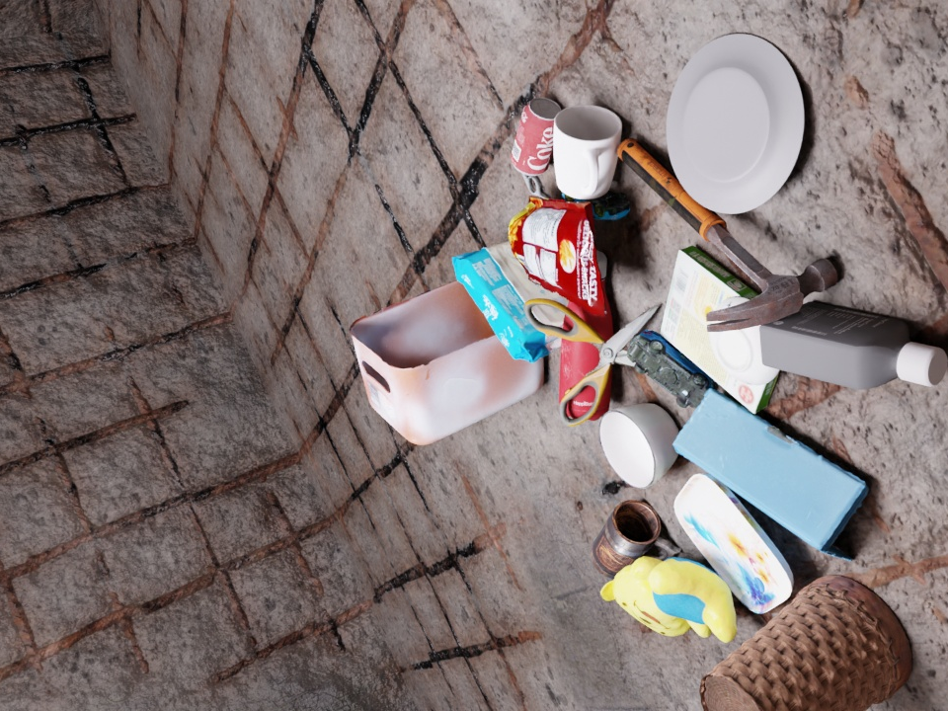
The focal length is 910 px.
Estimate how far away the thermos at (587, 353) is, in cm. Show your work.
Edge pixels: (598, 251), (595, 419)
True span across the view ≈ 23.1 cm
Span in pixels = √((598 − 595)² + (419 − 251)²) = 168 px
Depth = focal length × true span ÷ span in pixels = 910 × 23.1 ÷ 168 = 125.1 cm
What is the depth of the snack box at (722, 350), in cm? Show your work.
Edge pixels: (671, 280), (778, 376)
True span across the view ≈ 16.9 cm
Span in pixels = √((778 − 671)² + (376 − 280)²) = 144 px
Depth = focal length × true span ÷ span in pixels = 910 × 16.9 ÷ 144 = 106.8 cm
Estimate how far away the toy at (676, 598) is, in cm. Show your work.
Edge pixels: (600, 591), (734, 606)
True span across the view ≈ 19.0 cm
Span in pixels = √((734 − 600)² + (606 − 591)²) = 135 px
Depth = focal length × true span ÷ span in pixels = 910 × 19.0 ÷ 135 = 128.1 cm
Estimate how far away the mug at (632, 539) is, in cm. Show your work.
Edge pixels: (593, 561), (660, 517)
True span across the view ≈ 12.0 cm
Span in pixels = √((660 − 593)² + (561 − 517)²) = 80 px
Depth = focal length × true span ÷ span in pixels = 910 × 12.0 ÷ 80 = 136.5 cm
